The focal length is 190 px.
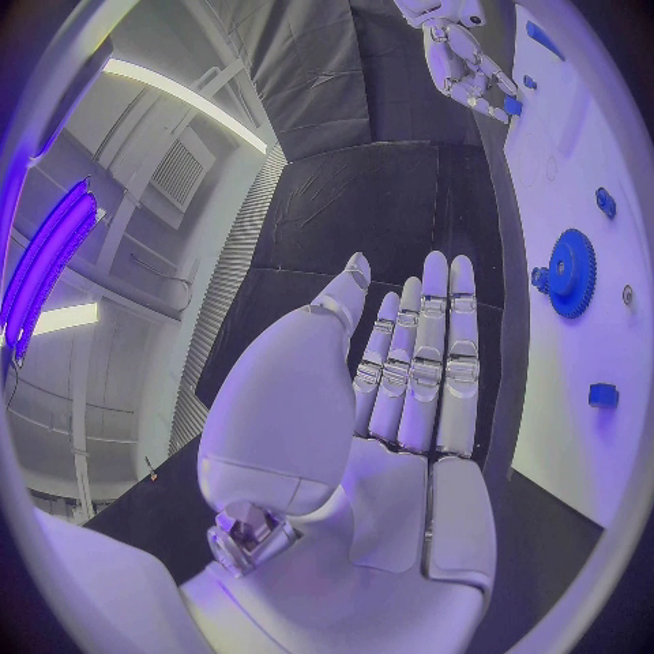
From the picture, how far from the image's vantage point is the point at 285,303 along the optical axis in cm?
92.1

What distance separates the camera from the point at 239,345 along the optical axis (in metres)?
0.967

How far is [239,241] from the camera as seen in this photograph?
1310mm

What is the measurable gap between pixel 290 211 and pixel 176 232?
133.3 cm

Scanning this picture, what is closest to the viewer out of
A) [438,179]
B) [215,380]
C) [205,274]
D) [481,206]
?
[481,206]

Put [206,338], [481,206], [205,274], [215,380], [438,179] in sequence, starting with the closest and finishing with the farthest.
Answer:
1. [481,206]
2. [438,179]
3. [215,380]
4. [206,338]
5. [205,274]

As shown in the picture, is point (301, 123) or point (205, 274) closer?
point (301, 123)

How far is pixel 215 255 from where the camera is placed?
57.02 inches

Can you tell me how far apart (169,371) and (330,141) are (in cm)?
199.9

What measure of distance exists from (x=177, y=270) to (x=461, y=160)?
2297mm

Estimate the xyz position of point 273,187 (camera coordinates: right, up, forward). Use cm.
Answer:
(-47.0, 93.8, 131.3)

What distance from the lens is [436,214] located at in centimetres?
69.3

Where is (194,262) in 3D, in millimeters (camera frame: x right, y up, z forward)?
(-1275, 502, 1414)

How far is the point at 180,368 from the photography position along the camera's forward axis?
4.147 ft

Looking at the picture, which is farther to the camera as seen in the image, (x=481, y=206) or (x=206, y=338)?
(x=206, y=338)

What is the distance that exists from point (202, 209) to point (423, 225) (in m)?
1.957

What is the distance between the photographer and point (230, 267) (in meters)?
1.264

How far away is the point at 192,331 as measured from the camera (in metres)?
1.329

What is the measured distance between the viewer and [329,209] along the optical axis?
37.45 inches

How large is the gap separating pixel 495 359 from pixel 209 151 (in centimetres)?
266.2

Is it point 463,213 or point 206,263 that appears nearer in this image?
point 463,213

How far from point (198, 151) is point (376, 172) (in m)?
1.857

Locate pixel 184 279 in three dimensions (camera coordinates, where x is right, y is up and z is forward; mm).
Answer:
(-1354, 366, 1382)
